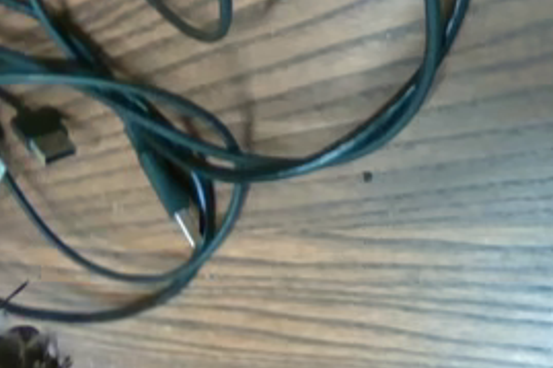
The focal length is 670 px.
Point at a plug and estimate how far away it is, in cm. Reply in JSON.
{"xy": [40, 132], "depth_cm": 25.6}
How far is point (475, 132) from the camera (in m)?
0.20
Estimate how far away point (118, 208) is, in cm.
26.5
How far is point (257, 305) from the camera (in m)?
0.25
